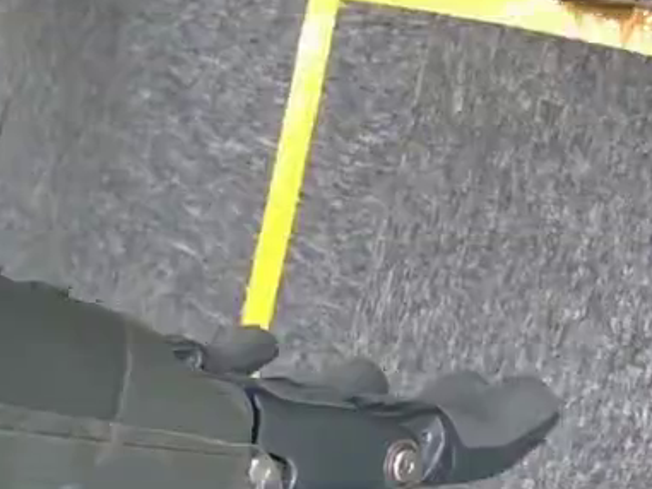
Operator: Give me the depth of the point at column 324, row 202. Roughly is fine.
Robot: ~47 centimeters
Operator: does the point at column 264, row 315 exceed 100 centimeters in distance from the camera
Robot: no
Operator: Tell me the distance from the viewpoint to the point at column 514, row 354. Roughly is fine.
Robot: ~40 centimeters
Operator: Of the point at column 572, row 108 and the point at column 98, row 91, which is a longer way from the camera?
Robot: the point at column 98, row 91
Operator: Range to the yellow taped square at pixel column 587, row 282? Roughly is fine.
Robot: ~37 centimeters
